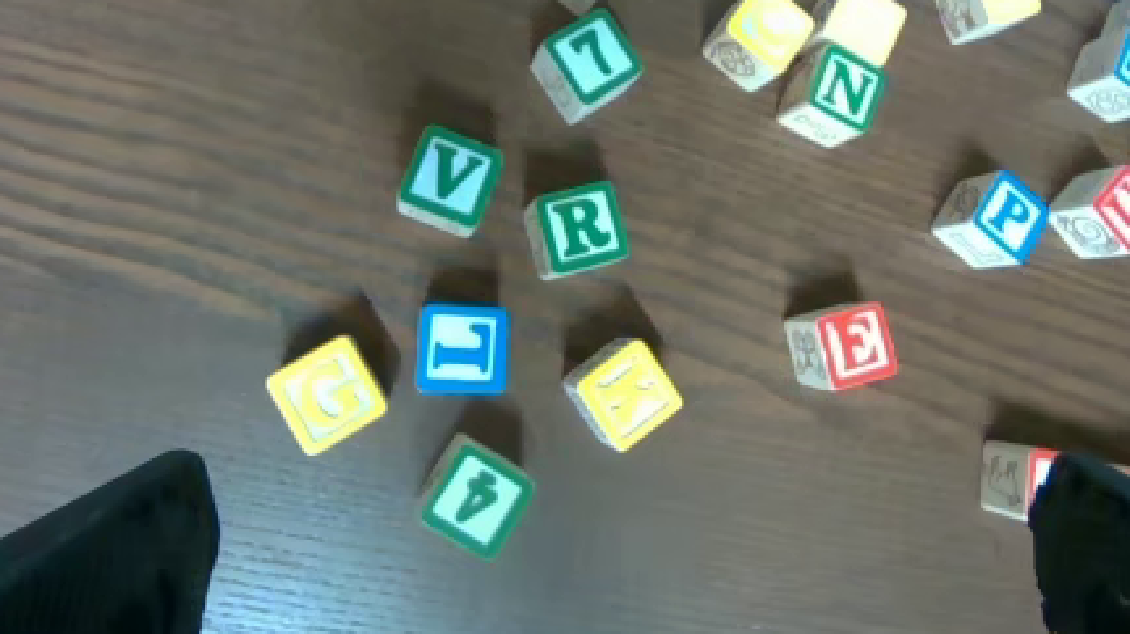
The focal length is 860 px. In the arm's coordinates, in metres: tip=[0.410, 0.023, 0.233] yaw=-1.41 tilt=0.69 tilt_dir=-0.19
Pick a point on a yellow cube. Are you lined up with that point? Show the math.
Yellow cube: pixel (753, 45)
Spot straight below the gripper: (444, 402)
Offset right in the image: about 0.114 m
Offset up in the image: about 0.142 m
Image right, in the arm's axes = (cos(yaw), sin(yaw)) = (cos(-1.41), sin(-1.41)) = (0.160, -0.987)
Image up, in the arm's axes = (-sin(yaw), cos(yaw)) = (0.987, 0.160)
Move = offset right * image right + offset up * image up = 0.114 * (0.160, -0.987) + 0.142 * (0.987, 0.160) = (0.158, -0.090) m
Target = tip + move = (0.410, 0.023) + (0.158, -0.090) = (0.568, -0.067) m
Length of the move = sqrt(0.158^2 + (-0.090)^2) = 0.182 m
Lined up (within 0.02 m)? 0.182 >= 0.02, so no
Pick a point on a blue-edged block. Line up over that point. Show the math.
Blue-edged block: pixel (462, 331)
Spot straight below the gripper: (444, 402)
Offset right in the image: about 0.003 m
Offset up in the image: about 0.026 m
Image right, in the arm's axes = (cos(yaw), sin(yaw)) = (cos(-1.41), sin(-1.41)) = (0.160, -0.987)
Image up, in the arm's axes = (-sin(yaw), cos(yaw)) = (0.987, 0.160)
Move = offset right * image right + offset up * image up = 0.003 * (0.160, -0.987) + 0.026 * (0.987, 0.160) = (0.026, 0.001) m
Target = tip + move = (0.410, 0.023) + (0.026, 0.001) = (0.436, 0.024) m
Length of the move = sqrt(0.026^2 + 0.001^2) = 0.026 m
Already lined up (within 0.02 m)? 0.026 >= 0.02, so no
